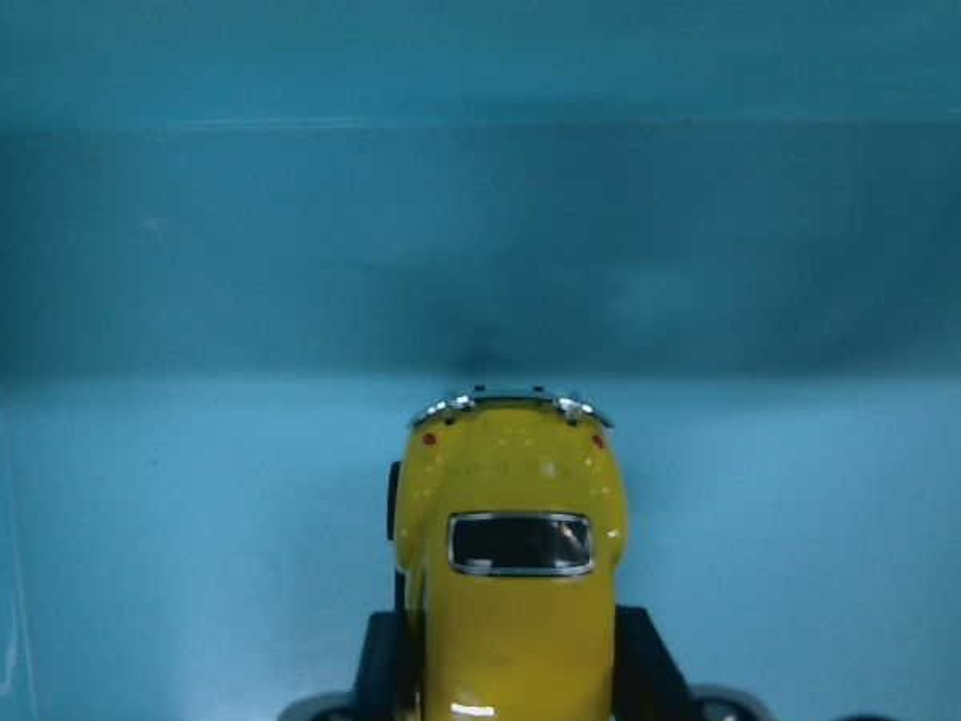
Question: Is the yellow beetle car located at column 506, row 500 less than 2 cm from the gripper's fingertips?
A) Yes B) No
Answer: B

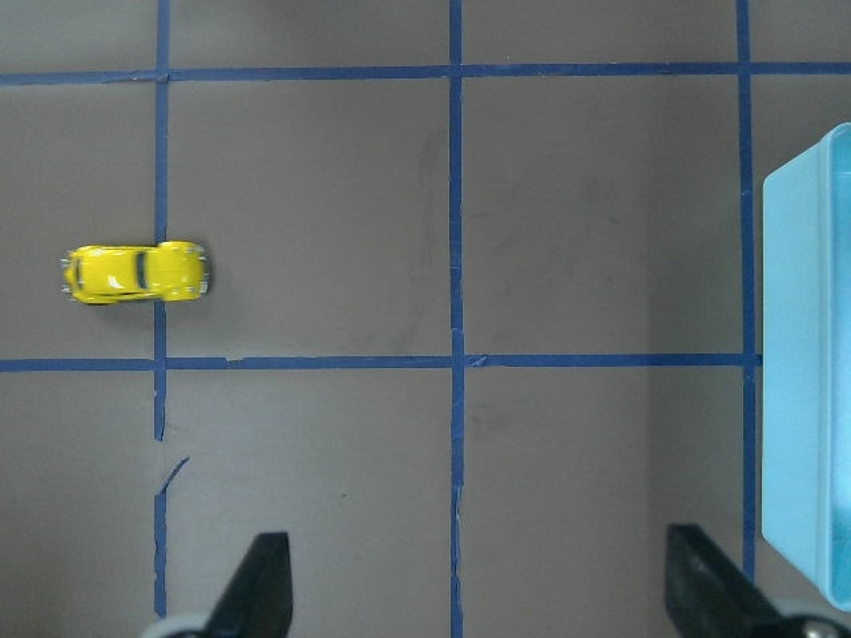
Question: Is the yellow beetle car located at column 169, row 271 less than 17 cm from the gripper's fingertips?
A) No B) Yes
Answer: A

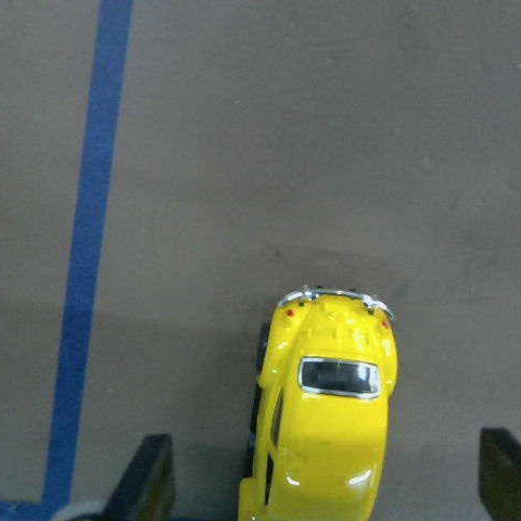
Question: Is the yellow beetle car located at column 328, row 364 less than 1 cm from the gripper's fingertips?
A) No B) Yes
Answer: A

